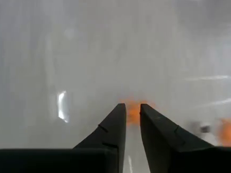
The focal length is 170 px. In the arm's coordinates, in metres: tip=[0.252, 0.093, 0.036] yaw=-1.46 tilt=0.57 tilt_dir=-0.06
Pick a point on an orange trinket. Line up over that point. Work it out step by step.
Orange trinket: at (133, 115)
Going straight down, the gripper lands at: (126, 115)
Error right in the image ≈ 0.006 m
Error up in the image ≈ 0.000 m
Image right, in the arm's axes = (cos(yaw), sin(yaw)) = (cos(-1.46), sin(-1.46)) = (0.111, -0.994)
Image up, in the arm's axes = (-sin(yaw), cos(yaw)) = (0.994, 0.111)
Move = error right * image right + error up * image up = 0.006 * (0.111, -0.994) + 0.000 * (0.994, 0.111) = (0.001, -0.006) m
New position = tip + move = (0.252, 0.093) + (0.001, -0.006) = (0.253, 0.087) m
Length of the move = sqrt(0.001^2 + (-0.006)^2) = 0.006 m
Lined up before moving (within 0.02 m)? 0.006 < 0.02, so yes
